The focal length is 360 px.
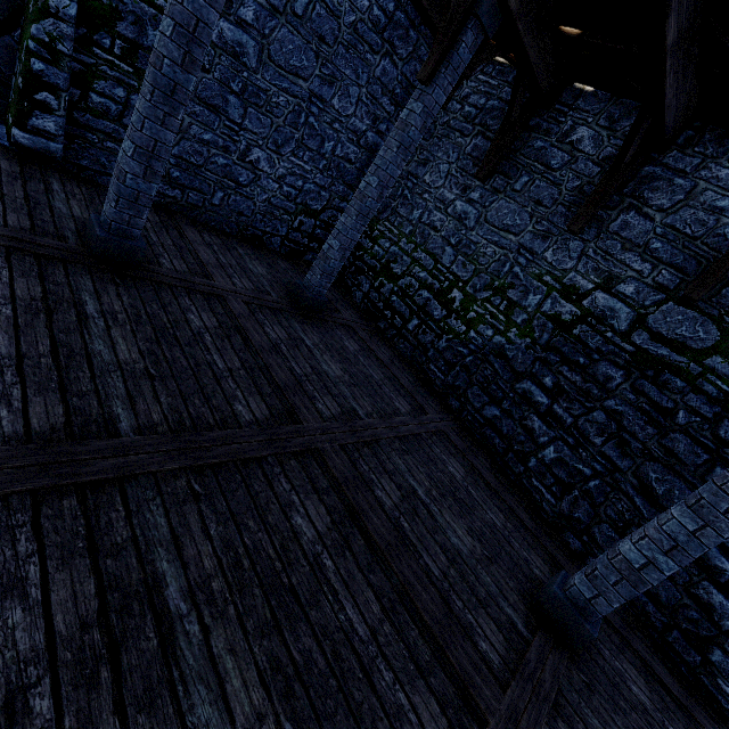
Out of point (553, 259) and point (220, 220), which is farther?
point (220, 220)

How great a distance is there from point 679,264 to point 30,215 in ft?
29.2

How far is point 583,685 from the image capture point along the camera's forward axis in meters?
3.62

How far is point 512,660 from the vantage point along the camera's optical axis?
11.0 ft

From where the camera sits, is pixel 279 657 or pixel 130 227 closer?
pixel 279 657

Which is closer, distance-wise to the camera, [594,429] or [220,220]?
[594,429]

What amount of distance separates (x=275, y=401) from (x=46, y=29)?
5644mm

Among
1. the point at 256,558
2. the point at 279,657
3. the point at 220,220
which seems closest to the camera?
the point at 279,657

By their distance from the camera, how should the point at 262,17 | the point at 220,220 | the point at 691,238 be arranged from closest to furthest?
the point at 691,238
the point at 262,17
the point at 220,220

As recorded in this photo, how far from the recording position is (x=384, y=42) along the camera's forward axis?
7293mm

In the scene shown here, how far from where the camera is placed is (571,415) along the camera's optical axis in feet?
20.2

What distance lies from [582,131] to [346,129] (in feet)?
15.3

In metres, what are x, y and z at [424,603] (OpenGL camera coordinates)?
(0.53, -2.12, -3.24)

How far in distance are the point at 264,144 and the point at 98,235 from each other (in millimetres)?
4354

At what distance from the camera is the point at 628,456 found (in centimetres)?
549

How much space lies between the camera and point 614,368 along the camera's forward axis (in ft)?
19.3

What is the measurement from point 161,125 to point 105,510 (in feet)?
12.9

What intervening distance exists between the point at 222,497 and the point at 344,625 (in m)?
1.35

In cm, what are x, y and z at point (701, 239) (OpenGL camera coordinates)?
(499, 185, -540)

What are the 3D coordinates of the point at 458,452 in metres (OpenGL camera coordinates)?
(1.58, -1.48, -6.12)

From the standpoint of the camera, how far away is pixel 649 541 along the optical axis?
354 centimetres

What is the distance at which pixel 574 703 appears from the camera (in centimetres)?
337

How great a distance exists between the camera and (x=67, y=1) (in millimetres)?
4641
